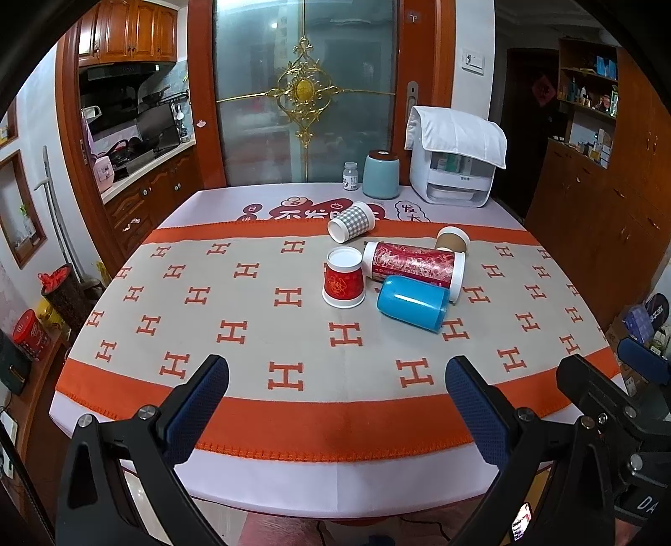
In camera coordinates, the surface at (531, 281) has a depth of 19 in.
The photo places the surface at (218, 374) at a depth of 4 in.
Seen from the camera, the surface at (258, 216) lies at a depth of 26 in.
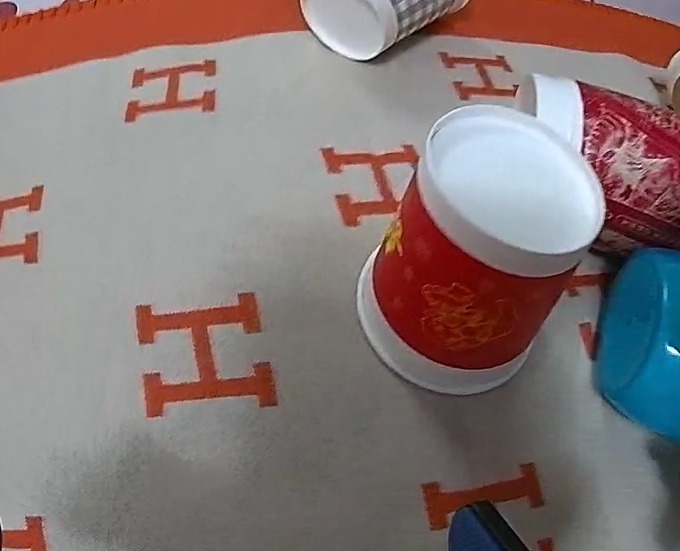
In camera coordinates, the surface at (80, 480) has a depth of 6 in.
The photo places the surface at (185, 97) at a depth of 10 in.
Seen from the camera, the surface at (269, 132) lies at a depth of 10 in.
